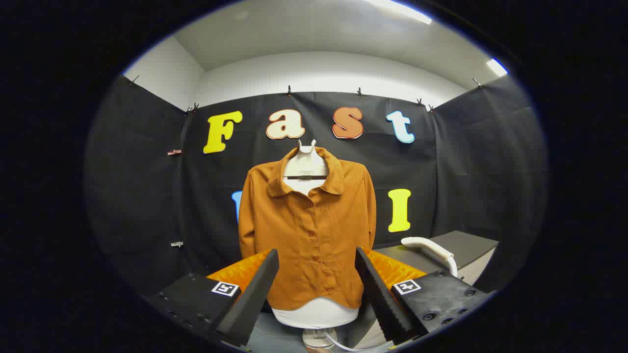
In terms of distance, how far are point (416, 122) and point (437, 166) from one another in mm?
420

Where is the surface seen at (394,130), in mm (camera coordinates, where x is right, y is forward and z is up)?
(527, 954, 412)

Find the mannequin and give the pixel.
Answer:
[314, 314]

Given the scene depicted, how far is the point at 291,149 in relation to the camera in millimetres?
875

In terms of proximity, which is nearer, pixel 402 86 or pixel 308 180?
pixel 308 180

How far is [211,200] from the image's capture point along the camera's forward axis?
30.67 inches

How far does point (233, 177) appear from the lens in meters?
0.815

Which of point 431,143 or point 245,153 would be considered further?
point 431,143

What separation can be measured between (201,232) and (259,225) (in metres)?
0.644

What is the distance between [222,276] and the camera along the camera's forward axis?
7.7 cm

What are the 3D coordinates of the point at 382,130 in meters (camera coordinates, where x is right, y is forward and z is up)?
(0.430, 0.951, 0.404)

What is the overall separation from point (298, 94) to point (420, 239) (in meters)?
1.141

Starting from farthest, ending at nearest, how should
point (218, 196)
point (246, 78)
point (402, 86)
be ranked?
1. point (402, 86)
2. point (246, 78)
3. point (218, 196)

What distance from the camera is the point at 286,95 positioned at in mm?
906

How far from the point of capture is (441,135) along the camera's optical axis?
3.070 feet

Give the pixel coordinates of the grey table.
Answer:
[466, 245]

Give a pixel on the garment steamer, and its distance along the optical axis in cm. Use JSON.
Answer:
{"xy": [431, 248], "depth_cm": 40.0}

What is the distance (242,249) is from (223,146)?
2.346 feet

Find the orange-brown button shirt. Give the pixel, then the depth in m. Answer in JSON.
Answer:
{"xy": [309, 230], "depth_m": 0.443}

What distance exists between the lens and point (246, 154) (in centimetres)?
83.7

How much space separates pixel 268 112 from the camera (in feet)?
2.885

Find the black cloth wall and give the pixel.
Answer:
(137, 196)
